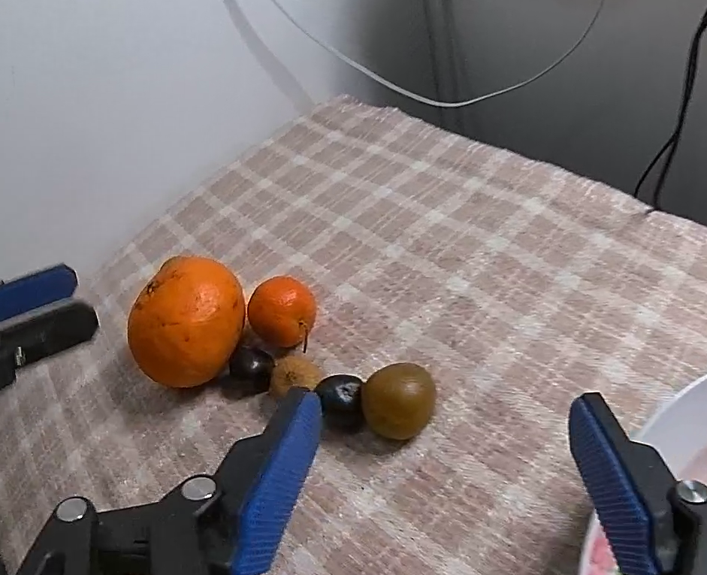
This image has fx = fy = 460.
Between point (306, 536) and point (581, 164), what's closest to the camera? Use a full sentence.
For point (306, 536) versus point (581, 164), closer to the camera is point (306, 536).
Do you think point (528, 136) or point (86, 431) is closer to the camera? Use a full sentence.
Of point (86, 431) and point (528, 136), the one nearer the lens is point (86, 431).
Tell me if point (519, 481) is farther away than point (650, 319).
No.
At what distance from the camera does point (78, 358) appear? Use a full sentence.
The camera sees point (78, 358) at a depth of 292 mm.
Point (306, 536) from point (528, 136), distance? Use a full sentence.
Measured in 3D, the distance from point (306, 536) to point (528, 136) is 455 mm.
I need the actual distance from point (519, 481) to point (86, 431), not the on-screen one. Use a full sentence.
Measured point to point, point (519, 481) and point (86, 431) are 250 mm apart.
